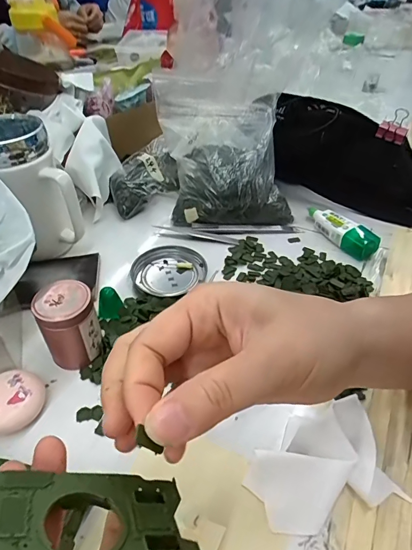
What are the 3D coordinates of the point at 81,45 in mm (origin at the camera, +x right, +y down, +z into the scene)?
(-394, -728, 1227)

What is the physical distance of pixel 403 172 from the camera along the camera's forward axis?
0.48 meters

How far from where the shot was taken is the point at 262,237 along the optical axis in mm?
463

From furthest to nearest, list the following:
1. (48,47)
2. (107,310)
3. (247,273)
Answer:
(48,47) > (247,273) > (107,310)

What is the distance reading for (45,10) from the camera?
76.5cm

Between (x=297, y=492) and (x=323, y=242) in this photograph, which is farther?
(x=323, y=242)

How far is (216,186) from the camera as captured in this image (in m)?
0.45

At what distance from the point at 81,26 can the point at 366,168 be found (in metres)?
1.09

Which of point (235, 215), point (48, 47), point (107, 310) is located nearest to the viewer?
point (107, 310)

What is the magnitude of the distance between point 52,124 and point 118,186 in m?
0.11

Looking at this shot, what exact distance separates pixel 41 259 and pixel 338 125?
0.38m

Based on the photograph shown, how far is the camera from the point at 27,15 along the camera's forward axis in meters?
0.75

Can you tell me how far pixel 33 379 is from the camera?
0.987 ft

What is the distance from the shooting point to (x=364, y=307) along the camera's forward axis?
0.20 metres

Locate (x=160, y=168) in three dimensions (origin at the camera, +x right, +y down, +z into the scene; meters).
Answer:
(-0.060, -0.142, 0.515)

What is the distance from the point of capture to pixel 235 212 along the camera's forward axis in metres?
0.46

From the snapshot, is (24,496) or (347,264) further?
(347,264)

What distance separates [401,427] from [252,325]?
186mm

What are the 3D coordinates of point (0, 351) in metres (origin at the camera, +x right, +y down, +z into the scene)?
(-0.160, 0.059, 0.299)

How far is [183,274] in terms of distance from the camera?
41.6cm

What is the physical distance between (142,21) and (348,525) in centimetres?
109.5

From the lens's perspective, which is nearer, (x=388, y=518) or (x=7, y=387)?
(x=388, y=518)

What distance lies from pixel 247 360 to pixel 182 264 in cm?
27.7
